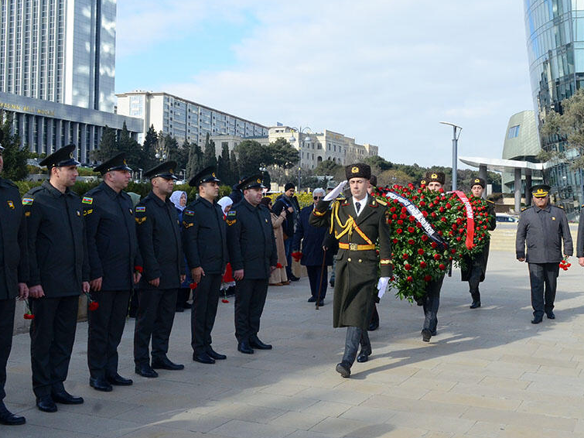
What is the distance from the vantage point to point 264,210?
7972 mm

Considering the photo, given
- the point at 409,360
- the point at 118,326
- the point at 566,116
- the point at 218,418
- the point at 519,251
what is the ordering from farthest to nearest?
the point at 566,116
the point at 519,251
the point at 409,360
the point at 118,326
the point at 218,418

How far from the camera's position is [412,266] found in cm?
806

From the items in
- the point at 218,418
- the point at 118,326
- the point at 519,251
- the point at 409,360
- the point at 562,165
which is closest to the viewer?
the point at 218,418

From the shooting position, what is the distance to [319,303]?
36.7ft

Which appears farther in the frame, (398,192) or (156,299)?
(398,192)

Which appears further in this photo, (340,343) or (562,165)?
(562,165)

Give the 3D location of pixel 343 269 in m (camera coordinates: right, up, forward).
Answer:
(0.51, -0.51, 6.92)

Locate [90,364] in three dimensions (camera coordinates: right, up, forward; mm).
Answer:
(-1784, -1290, 6164)

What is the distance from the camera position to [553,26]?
7299 cm

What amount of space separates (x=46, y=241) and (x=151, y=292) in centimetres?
138

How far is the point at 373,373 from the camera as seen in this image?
695 centimetres

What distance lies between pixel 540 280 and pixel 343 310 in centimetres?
462

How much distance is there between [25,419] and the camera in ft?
17.1

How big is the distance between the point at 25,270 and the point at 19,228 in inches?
12.3

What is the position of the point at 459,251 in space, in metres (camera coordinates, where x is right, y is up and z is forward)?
(2.05, -0.40, 8.42)

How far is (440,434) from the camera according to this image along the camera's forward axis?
494cm

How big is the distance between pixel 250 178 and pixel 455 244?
8.57ft

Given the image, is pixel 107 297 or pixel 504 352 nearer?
pixel 107 297

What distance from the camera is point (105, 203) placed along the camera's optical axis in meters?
6.13

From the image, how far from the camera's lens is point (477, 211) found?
9.56m

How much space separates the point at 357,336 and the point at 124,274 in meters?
2.32

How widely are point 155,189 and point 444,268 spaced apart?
356 cm
